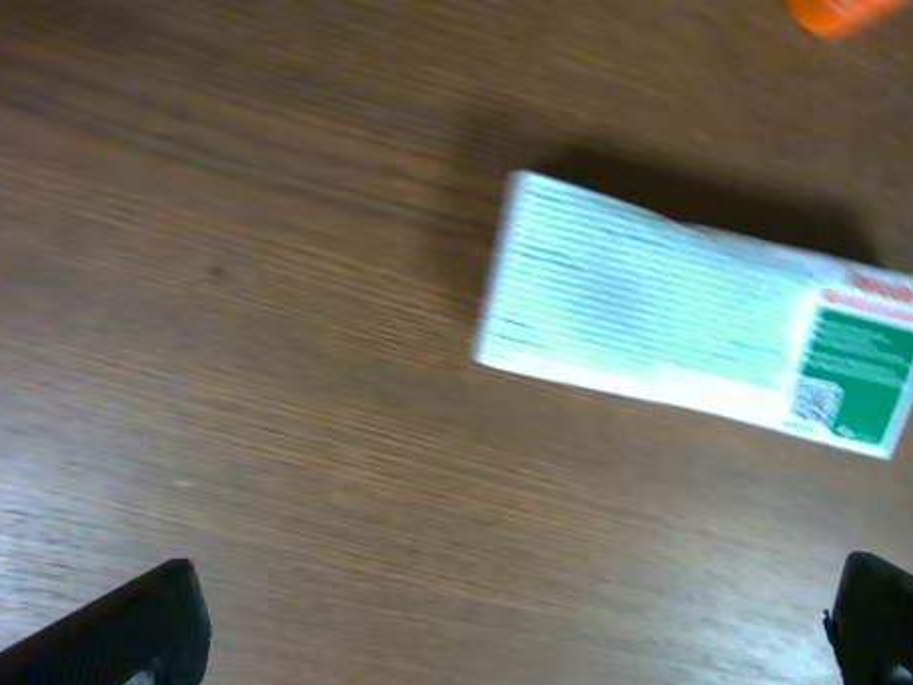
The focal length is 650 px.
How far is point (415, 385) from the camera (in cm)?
19.9
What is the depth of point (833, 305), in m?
0.17
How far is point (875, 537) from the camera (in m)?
0.22
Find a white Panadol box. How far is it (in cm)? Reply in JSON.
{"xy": [713, 321], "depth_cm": 17.1}
